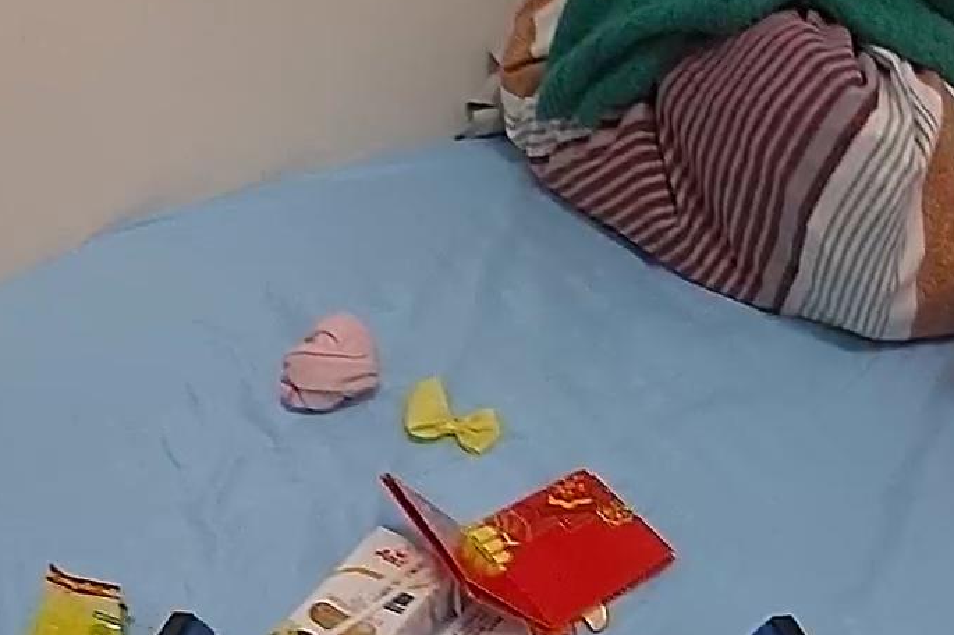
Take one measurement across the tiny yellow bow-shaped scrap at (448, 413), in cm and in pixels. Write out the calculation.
Real size ≈ 6.1 cm
Edge pixels: (407, 404), (501, 426)
Apparent size = sqrt((501 - 407)^2 + (426 - 404)^2) = 97 px
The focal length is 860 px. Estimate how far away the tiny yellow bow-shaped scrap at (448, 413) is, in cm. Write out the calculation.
Distance = focal length * real size / apparent size = 860 * 6.1 / 97 = 54.1 cm
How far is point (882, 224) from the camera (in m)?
0.530
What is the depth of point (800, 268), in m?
0.603
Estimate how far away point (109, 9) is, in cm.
65.4
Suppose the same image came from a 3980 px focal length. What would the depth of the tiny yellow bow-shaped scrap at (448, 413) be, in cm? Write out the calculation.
Distance = focal length * real size / apparent size = 3980 * 6.1 / 97 = 250.3 cm
